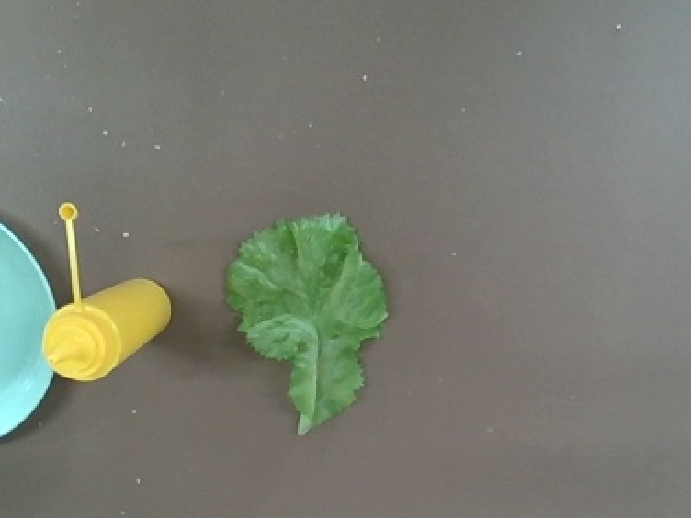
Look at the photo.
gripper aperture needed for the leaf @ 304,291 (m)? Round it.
0.11 metres.
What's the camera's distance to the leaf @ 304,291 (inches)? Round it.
21 inches.
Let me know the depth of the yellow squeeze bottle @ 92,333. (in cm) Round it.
41 centimetres.
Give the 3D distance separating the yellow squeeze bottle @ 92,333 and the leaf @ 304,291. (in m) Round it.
0.18 metres.
